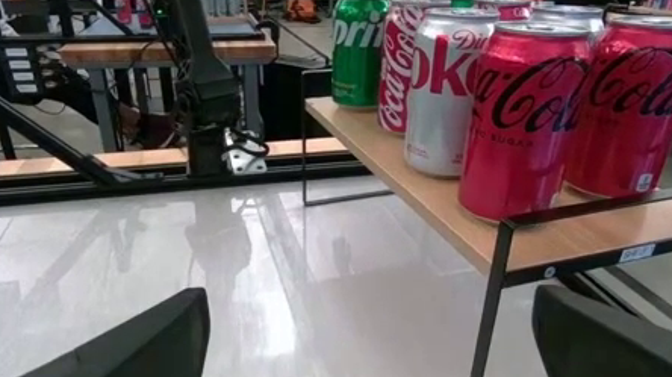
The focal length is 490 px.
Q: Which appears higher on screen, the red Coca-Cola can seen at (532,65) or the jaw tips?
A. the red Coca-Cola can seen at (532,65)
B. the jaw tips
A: A
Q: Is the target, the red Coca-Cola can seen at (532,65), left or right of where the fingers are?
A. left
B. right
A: B
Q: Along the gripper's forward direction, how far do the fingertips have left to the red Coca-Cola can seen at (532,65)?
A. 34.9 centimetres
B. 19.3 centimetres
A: B
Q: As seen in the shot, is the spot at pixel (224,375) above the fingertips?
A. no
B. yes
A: A
